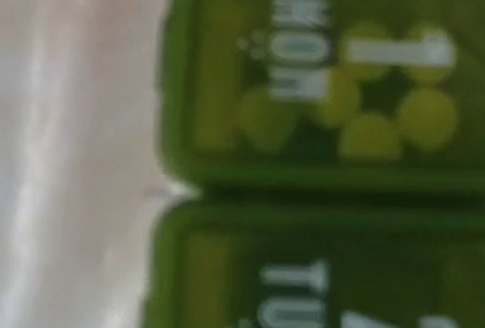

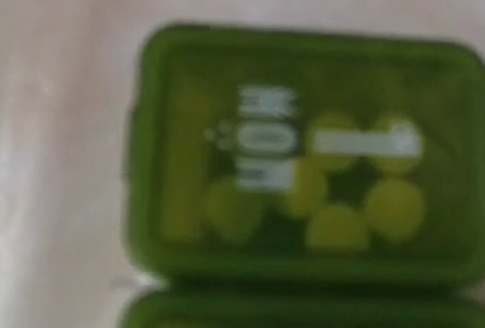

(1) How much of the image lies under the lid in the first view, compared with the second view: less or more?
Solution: more
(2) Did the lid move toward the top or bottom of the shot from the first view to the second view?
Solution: bottom
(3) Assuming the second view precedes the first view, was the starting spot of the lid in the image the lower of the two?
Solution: yes
